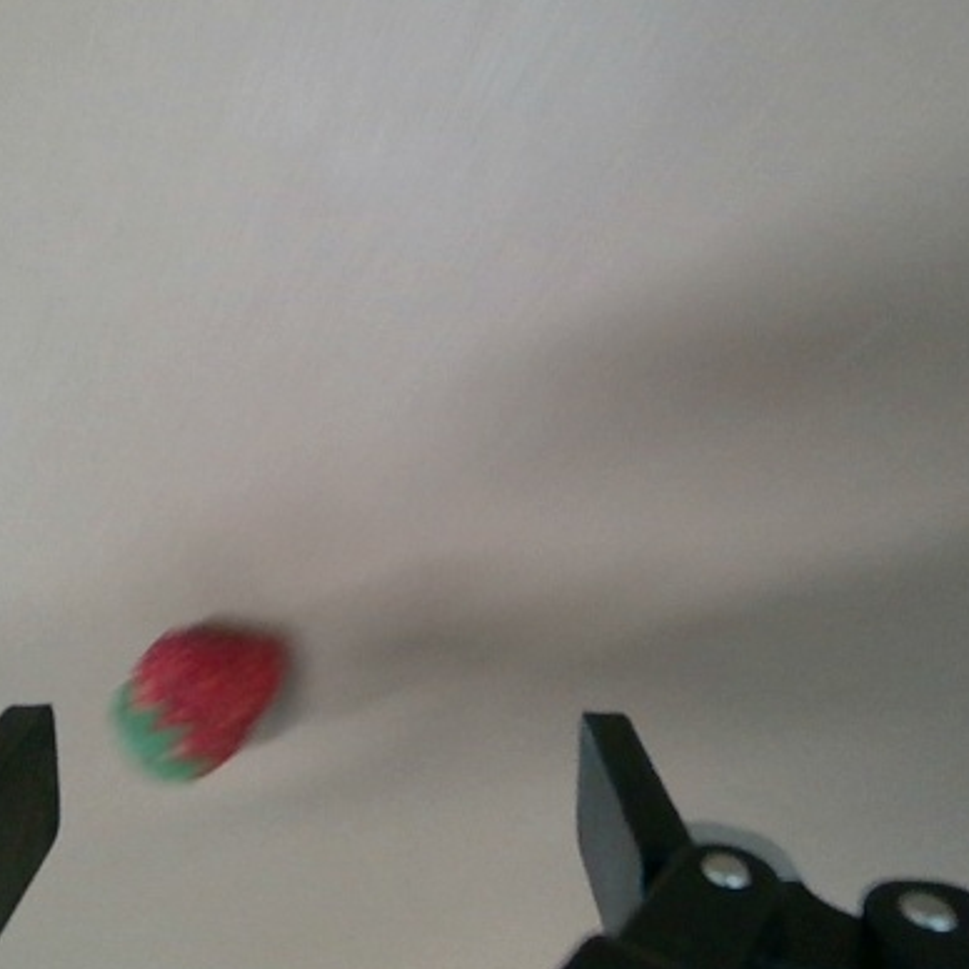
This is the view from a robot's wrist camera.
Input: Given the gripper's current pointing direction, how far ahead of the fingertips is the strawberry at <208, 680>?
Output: 64 mm
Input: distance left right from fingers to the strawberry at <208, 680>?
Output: Left: 31 mm
